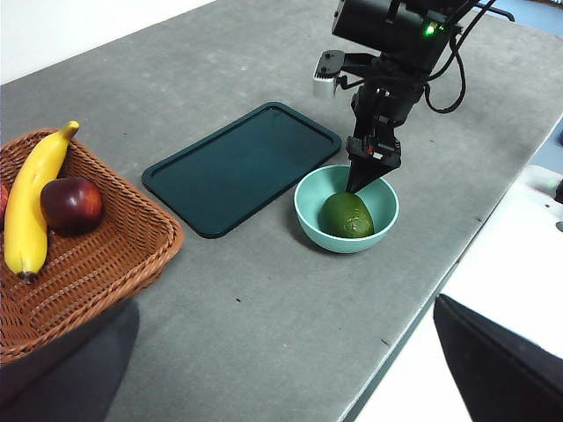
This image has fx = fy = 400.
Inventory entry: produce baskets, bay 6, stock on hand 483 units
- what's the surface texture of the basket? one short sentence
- The basket has a woven wicker texture.
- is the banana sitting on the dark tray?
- No, it's in the basket
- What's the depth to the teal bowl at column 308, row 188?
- 49.1 cm
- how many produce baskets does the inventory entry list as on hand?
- 483 units
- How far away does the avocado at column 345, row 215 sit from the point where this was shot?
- 45.7 cm
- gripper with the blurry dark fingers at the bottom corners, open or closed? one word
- Open
